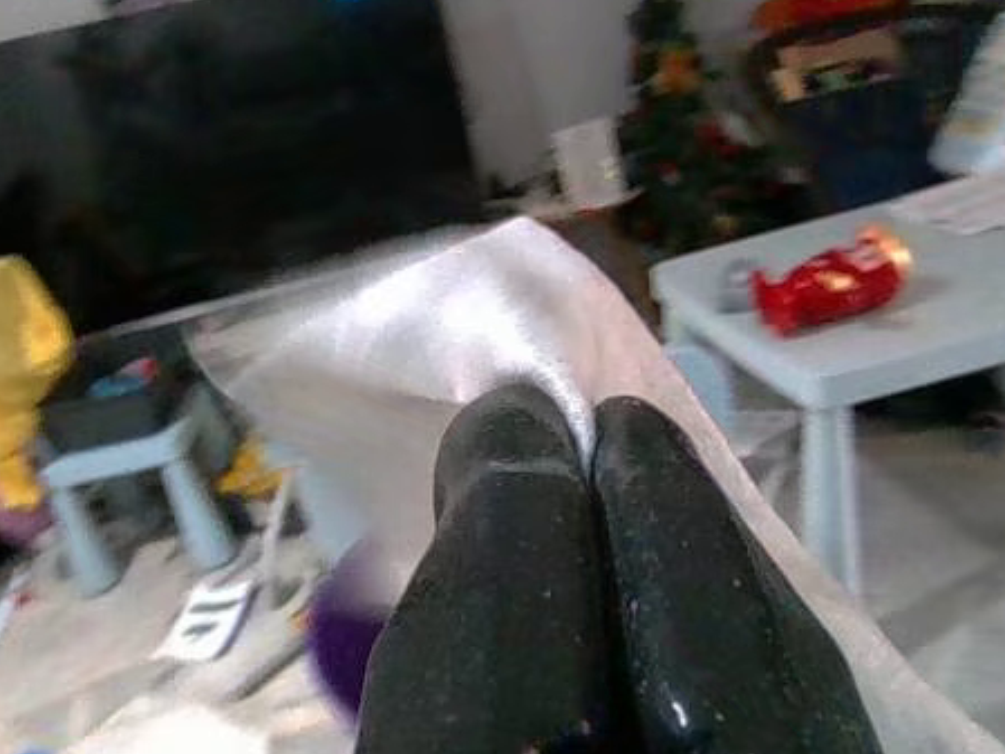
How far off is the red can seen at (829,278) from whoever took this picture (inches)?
41.4 inches from the camera.

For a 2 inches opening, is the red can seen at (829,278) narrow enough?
Nope

